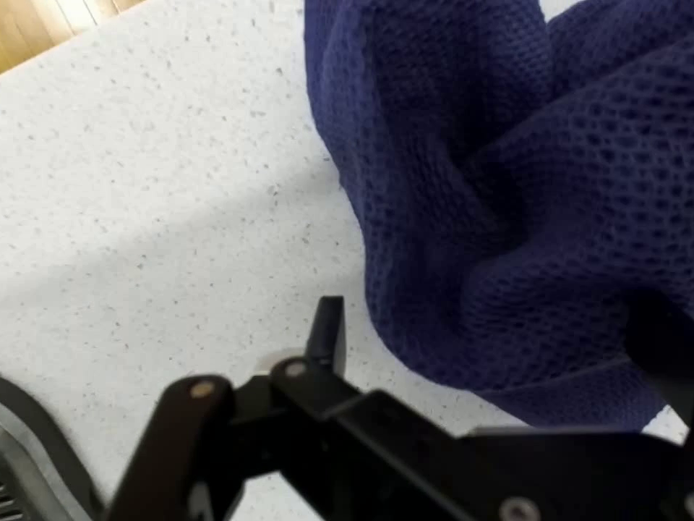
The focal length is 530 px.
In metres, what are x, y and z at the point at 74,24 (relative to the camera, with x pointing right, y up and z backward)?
(-0.592, 0.517, -1.199)

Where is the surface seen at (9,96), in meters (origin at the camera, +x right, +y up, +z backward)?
(-0.164, 0.080, -0.272)

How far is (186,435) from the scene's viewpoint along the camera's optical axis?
9.5 cm

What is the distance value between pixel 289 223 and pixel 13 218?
0.516 feet

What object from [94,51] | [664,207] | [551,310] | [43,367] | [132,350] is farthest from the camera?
[43,367]

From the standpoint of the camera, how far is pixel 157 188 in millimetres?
273

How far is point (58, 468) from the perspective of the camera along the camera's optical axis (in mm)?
351

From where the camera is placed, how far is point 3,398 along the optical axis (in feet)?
1.116

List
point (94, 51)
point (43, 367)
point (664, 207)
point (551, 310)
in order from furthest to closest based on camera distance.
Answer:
point (43, 367), point (94, 51), point (551, 310), point (664, 207)

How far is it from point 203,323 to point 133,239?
0.192 ft

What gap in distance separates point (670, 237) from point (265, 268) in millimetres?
194

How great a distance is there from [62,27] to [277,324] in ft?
4.005

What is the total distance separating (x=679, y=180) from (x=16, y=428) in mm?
368

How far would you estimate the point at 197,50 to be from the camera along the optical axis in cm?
23.9

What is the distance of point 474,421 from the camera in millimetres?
288

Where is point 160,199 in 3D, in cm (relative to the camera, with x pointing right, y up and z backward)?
(-9.4, 3.1, -27.6)

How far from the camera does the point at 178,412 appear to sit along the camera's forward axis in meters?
0.102

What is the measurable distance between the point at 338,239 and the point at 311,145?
0.048m

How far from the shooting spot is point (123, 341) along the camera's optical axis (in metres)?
0.321

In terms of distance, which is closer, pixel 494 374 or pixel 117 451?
pixel 494 374

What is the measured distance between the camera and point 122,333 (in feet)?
1.046

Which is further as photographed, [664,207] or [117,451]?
[117,451]

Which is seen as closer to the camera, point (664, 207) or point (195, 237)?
point (664, 207)
